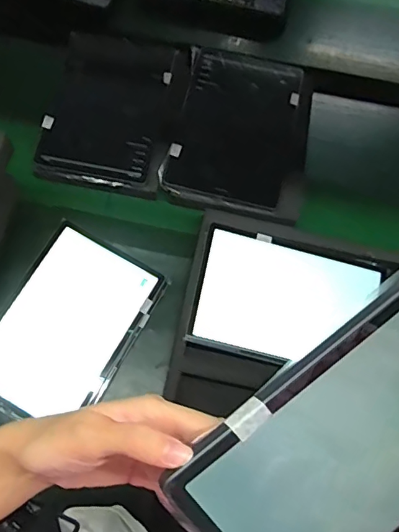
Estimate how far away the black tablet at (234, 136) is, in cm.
74.3
